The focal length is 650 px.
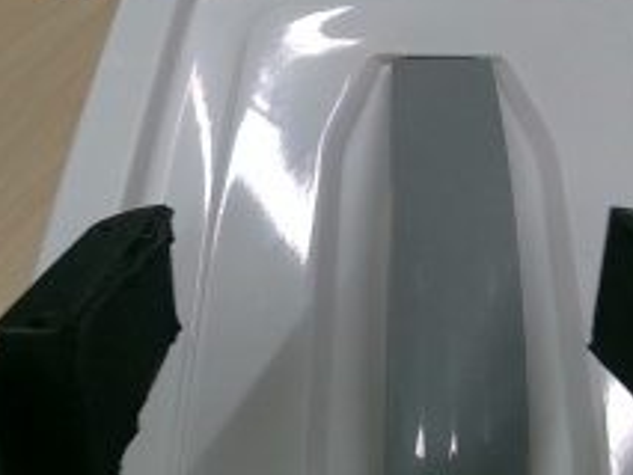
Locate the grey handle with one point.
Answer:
(450, 292)

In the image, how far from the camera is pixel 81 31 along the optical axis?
0.350m

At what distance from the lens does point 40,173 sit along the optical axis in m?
0.310

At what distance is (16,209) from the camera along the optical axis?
0.992 feet

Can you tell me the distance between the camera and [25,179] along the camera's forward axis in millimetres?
309

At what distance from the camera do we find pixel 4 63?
1.127ft

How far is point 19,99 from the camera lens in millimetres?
332

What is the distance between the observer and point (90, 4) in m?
0.359

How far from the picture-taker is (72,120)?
0.324 m
